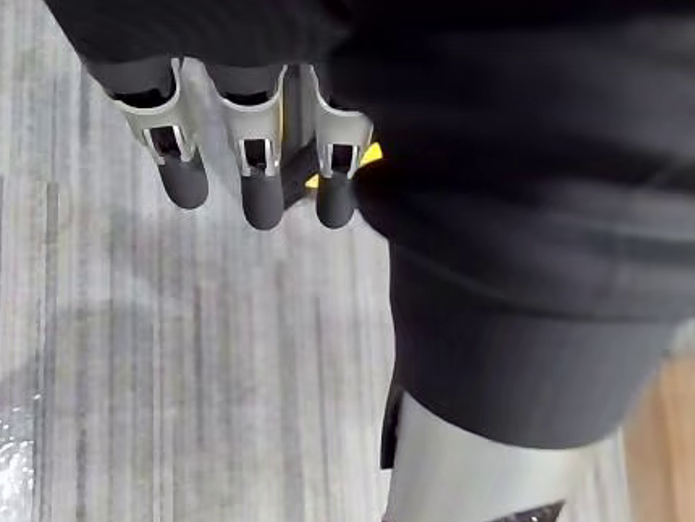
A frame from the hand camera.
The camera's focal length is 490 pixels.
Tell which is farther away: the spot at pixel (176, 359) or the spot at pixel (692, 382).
spot at pixel (692, 382)
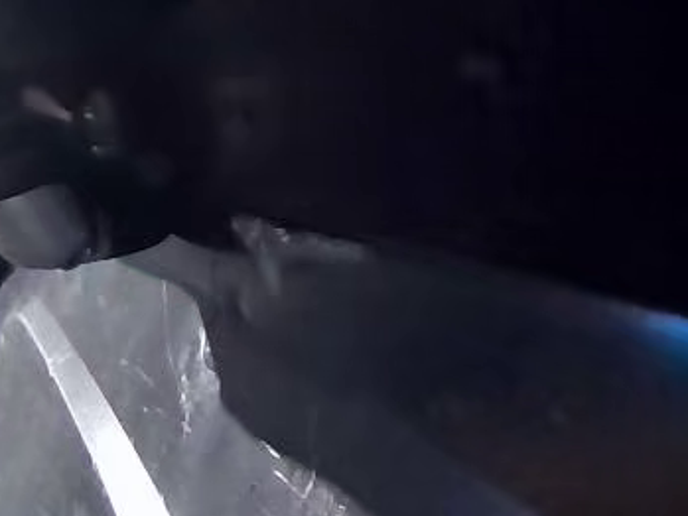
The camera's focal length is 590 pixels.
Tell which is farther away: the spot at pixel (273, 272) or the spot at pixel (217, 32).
spot at pixel (273, 272)
